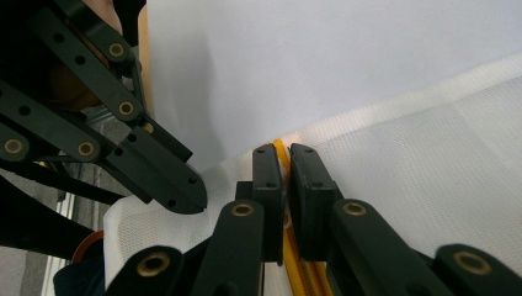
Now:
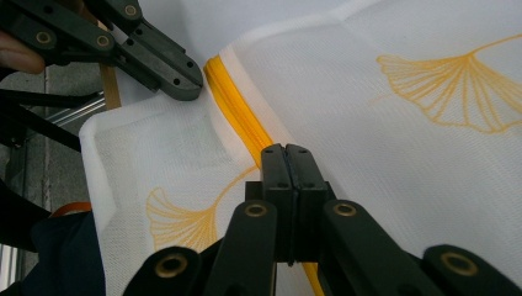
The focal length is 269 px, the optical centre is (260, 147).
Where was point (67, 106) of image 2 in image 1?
hidden
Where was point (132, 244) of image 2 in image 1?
out of view
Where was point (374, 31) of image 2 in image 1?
[505, 129]
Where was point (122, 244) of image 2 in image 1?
out of view
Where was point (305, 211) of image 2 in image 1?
on the gripper
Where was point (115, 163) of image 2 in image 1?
hidden
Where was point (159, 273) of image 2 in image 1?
on the gripper
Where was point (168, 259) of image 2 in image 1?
on the gripper
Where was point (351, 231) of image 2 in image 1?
on the gripper
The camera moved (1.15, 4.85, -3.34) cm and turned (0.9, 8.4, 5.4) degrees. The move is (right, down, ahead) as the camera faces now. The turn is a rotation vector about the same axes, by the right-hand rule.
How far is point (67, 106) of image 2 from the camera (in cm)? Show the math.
In image 1: hidden, so can't triangulate
Depth by eye: about 116.8 cm
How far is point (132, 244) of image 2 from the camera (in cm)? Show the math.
In image 1: out of view, so can't triangulate
Depth by eye: about 12.0 cm
